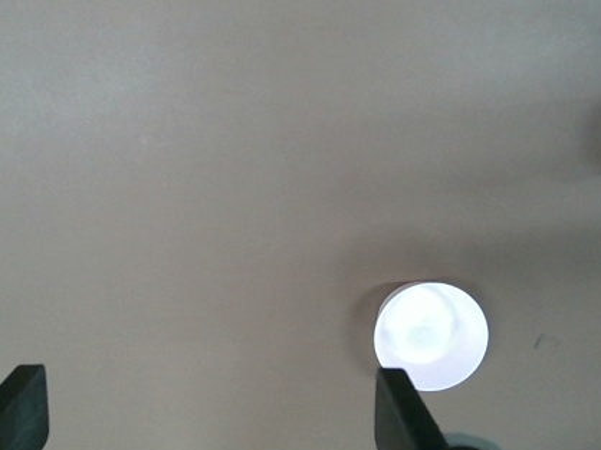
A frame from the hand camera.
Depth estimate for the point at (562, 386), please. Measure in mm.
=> 672 millimetres.
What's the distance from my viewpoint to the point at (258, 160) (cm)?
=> 60.5 centimetres.
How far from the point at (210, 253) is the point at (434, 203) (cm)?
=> 25.3 centimetres.
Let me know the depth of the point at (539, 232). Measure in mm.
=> 639 millimetres.
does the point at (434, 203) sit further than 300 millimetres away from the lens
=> Yes.
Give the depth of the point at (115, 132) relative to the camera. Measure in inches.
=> 23.2 inches.
